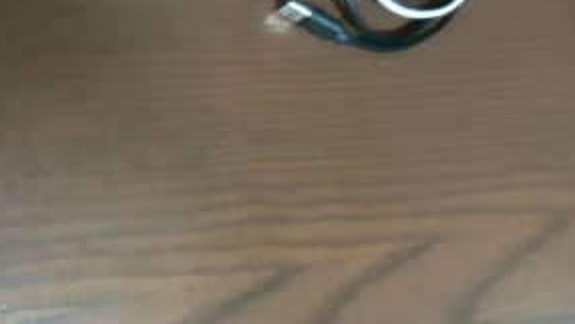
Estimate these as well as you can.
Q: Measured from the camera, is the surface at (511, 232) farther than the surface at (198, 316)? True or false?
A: True.
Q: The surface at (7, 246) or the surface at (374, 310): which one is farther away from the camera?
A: The surface at (374, 310).
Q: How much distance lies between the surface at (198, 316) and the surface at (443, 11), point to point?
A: Approximately 0.201 meters.
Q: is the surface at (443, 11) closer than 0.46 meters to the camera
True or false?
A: True.
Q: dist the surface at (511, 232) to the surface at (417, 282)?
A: Approximately 0.074 meters.
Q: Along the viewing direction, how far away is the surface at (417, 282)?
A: Approximately 0.350 meters.
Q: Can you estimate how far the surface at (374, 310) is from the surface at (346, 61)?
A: Approximately 0.125 meters.
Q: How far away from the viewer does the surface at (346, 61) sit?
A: Approximately 0.338 meters.
